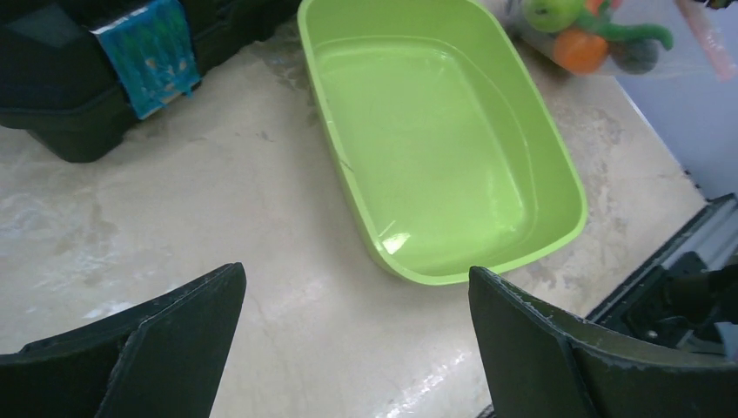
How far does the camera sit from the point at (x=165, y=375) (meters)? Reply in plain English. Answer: From where the picture was taken, the point at (x=165, y=375) is about 0.092 m away.
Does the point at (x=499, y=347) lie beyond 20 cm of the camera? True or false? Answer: false
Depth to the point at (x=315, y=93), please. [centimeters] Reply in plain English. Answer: From the viewpoint of this photo, the point at (x=315, y=93) is 37.1 cm away.
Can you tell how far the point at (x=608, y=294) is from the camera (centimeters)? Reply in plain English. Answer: Along the camera's viewing axis, the point at (x=608, y=294) is 49.6 cm out.
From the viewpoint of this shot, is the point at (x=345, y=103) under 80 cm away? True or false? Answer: true
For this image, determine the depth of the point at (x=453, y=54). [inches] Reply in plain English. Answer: The range from the camera to the point at (x=453, y=54) is 21.6 in.
